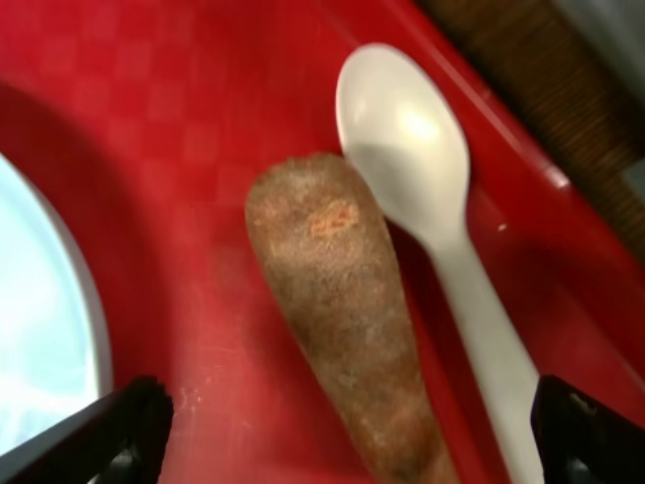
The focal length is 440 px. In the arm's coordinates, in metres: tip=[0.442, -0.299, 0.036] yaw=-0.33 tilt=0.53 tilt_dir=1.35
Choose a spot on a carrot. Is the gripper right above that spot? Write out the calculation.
Carrot: at (344, 309)
Spot straight below the gripper: (350, 384)
Error right in the image ≈ -0.001 m
Error up in the image ≈ 0.019 m
Image right, in the arm's axes = (cos(yaw), sin(yaw)) = (cos(-0.33), sin(-0.33)) = (0.946, -0.324)
Image up, in the arm's axes = (-sin(yaw), cos(yaw)) = (0.324, 0.946)
Move = error right * image right + error up * image up = -0.001 * (0.946, -0.324) + 0.019 * (0.324, 0.946) = (0.005, 0.018) m
Target = tip + move = (0.442, -0.299) + (0.005, 0.018) = (0.447, -0.281) m
Distance to move = sqrt(0.005^2 + 0.018^2) = 0.019 m
Lined up (within 0.02 m)? 0.019 < 0.02, so yes
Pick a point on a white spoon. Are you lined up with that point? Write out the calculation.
White spoon: at (418, 148)
Spot straight below the gripper: (350, 384)
Error right in the image ≈ 0.019 m
Error up in the image ≈ 0.062 m
Image right, in the arm's axes = (cos(yaw), sin(yaw)) = (cos(-0.33), sin(-0.33)) = (0.946, -0.324)
Image up, in the arm's axes = (-sin(yaw), cos(yaw)) = (0.324, 0.946)
Move = error right * image right + error up * image up = 0.019 * (0.946, -0.324) + 0.062 * (0.324, 0.946) = (0.038, 0.052) m
Target = tip + move = (0.442, -0.299) + (0.038, 0.052) = (0.480, -0.247) m
Distance to move = sqrt(0.038^2 + 0.052^2) = 0.064 m
Lined up (within 0.02 m)? 0.064 >= 0.02, so no
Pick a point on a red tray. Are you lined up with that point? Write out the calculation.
Red tray: at (122, 109)
Spot straight below the gripper: (350, 384)
Error right in the image ≈ -0.076 m
Error up in the image ≈ 0.079 m
Image right, in the arm's axes = (cos(yaw), sin(yaw)) = (cos(-0.33), sin(-0.33)) = (0.946, -0.324)
Image up, in the arm's axes = (-sin(yaw), cos(yaw)) = (0.324, 0.946)
Move = error right * image right + error up * image up = -0.076 * (0.946, -0.324) + 0.079 * (0.324, 0.946) = (-0.046, 0.099) m
Target = tip + move = (0.442, -0.299) + (-0.046, 0.099) = (0.396, -0.200) m
Distance to move = sqrt((-0.046)^2 + 0.099^2) = 0.109 m
Lined up (within 0.02 m)? 0.109 >= 0.02, so no
